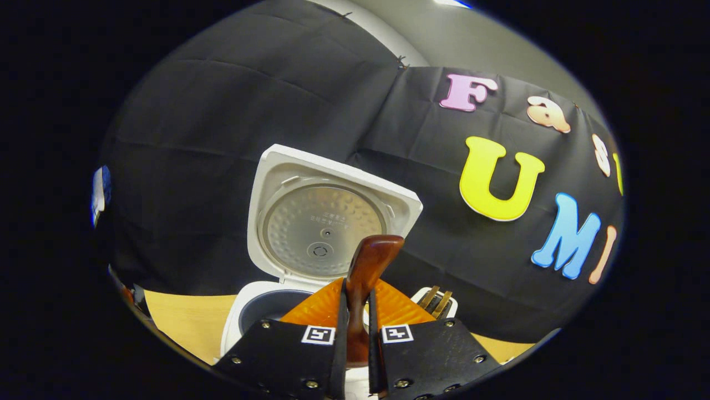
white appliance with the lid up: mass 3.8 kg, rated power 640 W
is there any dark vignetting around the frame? Yes, the fisheye view is surrounded by black at the edges and corners.
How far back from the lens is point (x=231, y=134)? 48.0 cm
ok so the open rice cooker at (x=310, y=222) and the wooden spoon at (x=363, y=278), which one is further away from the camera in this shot the open rice cooker
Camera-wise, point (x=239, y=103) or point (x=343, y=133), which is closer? point (x=239, y=103)
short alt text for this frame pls Gripper holding a brown wooden utensil near an open white appliance
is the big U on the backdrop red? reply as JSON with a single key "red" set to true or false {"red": false}
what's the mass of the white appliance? The white appliance has a mass of 3.8 kg.
